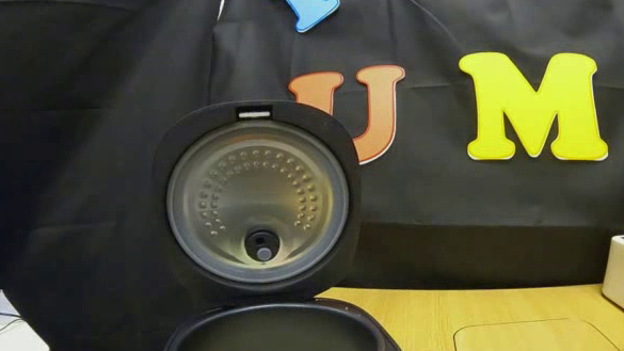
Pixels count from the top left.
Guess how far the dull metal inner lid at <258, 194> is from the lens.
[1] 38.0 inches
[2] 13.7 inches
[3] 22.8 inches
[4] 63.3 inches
2
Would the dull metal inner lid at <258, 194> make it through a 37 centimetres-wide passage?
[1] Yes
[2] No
1
